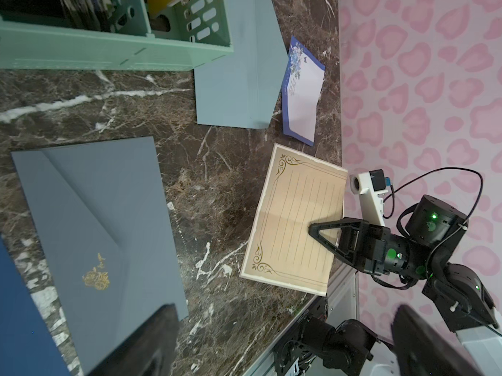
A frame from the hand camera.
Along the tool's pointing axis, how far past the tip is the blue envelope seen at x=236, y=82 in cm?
31.4
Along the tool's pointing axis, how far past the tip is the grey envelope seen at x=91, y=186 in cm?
14.3
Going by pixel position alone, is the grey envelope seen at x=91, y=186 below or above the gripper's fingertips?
above
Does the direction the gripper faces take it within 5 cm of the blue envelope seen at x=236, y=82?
no
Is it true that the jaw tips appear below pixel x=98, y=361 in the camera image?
no
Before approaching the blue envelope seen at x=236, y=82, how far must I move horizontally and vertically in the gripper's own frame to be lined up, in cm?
left: 7.1; up: 4.6
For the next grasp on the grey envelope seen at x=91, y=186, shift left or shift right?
left
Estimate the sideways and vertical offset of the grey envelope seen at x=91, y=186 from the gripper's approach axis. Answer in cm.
left: 18.5; down: 2.3
